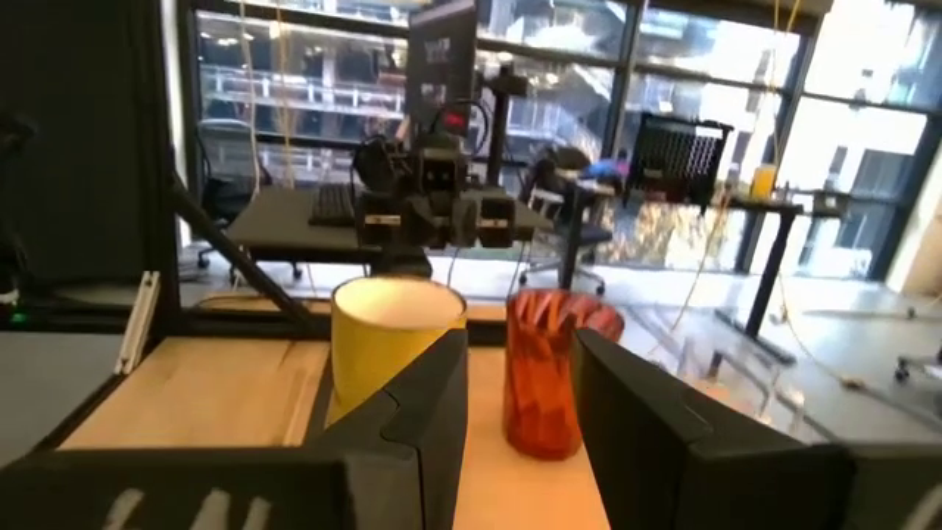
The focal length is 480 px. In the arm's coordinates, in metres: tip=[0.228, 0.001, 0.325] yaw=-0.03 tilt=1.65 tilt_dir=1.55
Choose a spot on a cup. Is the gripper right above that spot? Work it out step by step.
Cup: pixel (557, 367)
Spot straight below the gripper: below the picture
Offset right in the picture ≈ 0.061 m
Offset up in the picture ≈ 0.215 m
Picture right, in the arm's axes = (cos(yaw), sin(yaw)) = (cos(-0.03), sin(-0.03)) = (1.000, -0.030)
Picture up, in the arm's axes = (-sin(yaw), cos(yaw)) = (0.030, 1.000)
Move = offset right · picture right + offset up · picture up = 0.061 · (1.000, -0.030) + 0.215 · (0.030, 1.000) = (0.067, 0.213) m
New position = tip + move = (0.228, 0.001) + (0.067, 0.213) = (0.295, 0.214) m
Distance to move = √(0.067² + 0.213²) = 0.223 m
Lined up (within 0.02 m)? 0.223 ≥ 0.02, so no
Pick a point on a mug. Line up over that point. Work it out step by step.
Mug: pixel (392, 346)
Spot straight below the gripper: below the picture
Offset right in the picture ≈ -0.054 m
Offset up in the picture ≈ 0.169 m
Picture right, in the arm's axes = (cos(yaw), sin(yaw)) = (cos(-0.03), sin(-0.03)) = (1.000, -0.030)
Picture up, in the arm's axes = (-sin(yaw), cos(yaw)) = (0.030, 1.000)
Move = offset right · picture right + offset up · picture up = -0.054 · (1.000, -0.030) + 0.169 · (0.030, 1.000) = (-0.049, 0.171) m
New position = tip + move = (0.228, 0.001) + (-0.049, 0.171) = (0.179, 0.172) m
Distance to move = √((-0.049)² + 0.171²) = 0.178 m
Lined up before moving (within 0.02 m)? 0.178 ≥ 0.02, so no
